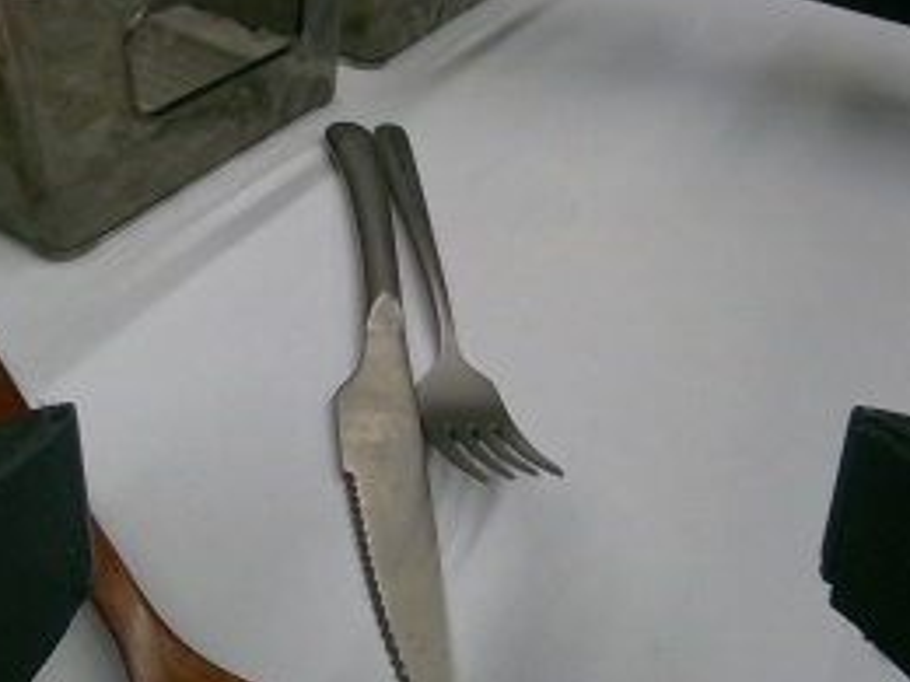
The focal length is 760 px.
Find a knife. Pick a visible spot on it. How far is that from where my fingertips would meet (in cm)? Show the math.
Where the fingertips would meet: at (453, 431), depth ~ 11.4 cm
Knife: at (379, 442), depth ~ 18.7 cm
Forward = object depth - fingertip depth = 18.7 - 11.4 = 7.3 cm
Right of the fingertips ~ -1.2 cm
Down from the fingertips ~ 0.7 cm
Straight-line distance = sqrt(forward**2 + right**2 + down**2) = sqrt(7.3**2 + (-1.2)**2 + 0.7**2) = 7.4 cm
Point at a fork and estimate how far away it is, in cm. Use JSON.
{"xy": [474, 435], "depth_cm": 19.1}
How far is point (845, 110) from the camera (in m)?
0.373
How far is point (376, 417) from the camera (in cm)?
19.3
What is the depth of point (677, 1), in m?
0.454
